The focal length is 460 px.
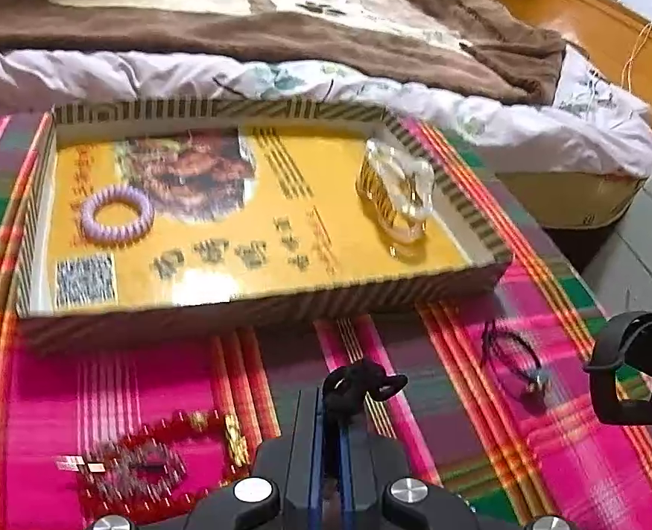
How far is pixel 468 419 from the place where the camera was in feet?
0.83

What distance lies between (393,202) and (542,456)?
207 millimetres

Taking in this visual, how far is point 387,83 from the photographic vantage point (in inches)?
29.53

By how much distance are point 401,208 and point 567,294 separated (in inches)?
7.04

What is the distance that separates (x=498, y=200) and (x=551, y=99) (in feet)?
2.71

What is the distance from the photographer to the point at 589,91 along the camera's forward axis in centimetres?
109.6

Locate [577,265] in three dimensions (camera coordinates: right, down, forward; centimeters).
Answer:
(71.0, -0.2, 115.6)

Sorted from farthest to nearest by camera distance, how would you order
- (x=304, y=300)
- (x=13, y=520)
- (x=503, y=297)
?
(x=503, y=297) → (x=304, y=300) → (x=13, y=520)

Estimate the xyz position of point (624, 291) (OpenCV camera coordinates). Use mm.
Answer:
(774, 64, 1007)

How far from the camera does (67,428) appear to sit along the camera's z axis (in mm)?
189

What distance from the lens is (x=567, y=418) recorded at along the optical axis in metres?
0.27

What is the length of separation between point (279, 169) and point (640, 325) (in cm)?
29.7

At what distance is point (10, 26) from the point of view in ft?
1.86

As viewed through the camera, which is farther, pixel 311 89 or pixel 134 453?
pixel 311 89

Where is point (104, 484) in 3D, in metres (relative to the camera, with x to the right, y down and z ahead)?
(-0.099, 0.096, 0.169)

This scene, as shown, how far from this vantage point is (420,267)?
1.113 ft

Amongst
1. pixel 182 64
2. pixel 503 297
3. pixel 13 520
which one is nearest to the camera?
pixel 13 520

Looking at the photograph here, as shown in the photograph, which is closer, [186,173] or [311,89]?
[186,173]

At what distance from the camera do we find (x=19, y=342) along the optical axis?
212 millimetres

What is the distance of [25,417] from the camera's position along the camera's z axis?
0.18 m

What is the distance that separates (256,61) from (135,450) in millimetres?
683

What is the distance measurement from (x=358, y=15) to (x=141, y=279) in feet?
3.79

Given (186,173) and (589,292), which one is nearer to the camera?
(186,173)
